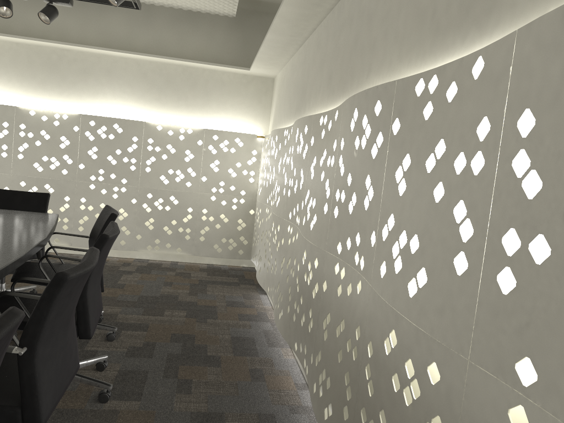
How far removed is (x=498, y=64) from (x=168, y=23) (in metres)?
4.51

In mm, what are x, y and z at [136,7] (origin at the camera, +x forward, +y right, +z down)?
(3310, -987, -1379)

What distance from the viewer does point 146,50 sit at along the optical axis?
490cm

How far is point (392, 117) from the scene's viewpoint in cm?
152

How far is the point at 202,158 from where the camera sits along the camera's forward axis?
495 cm

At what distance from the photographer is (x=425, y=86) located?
52.8 inches

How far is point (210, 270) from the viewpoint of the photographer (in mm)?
4908

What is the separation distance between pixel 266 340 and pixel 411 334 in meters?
2.02

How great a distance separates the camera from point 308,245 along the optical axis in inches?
94.8

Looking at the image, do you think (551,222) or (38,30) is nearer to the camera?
(551,222)

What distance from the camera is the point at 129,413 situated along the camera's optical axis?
207cm

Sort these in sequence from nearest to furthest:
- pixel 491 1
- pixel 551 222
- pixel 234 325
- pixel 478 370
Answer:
pixel 551 222, pixel 478 370, pixel 491 1, pixel 234 325

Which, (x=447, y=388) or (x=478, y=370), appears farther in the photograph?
(x=447, y=388)

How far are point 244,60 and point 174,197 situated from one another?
1591mm

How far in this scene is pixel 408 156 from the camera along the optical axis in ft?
5.06

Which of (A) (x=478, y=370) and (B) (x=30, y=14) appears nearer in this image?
(A) (x=478, y=370)

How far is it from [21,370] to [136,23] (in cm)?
427

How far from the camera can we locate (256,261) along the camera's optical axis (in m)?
4.69

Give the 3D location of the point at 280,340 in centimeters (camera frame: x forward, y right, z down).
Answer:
(314, -1, 83)

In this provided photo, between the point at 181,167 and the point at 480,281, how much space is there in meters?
4.24

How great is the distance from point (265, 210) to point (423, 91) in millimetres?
3103

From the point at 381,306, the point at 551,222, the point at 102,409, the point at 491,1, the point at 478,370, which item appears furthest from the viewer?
the point at 102,409

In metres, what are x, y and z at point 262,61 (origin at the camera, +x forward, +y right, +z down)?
(4.37, -0.17, -1.34)
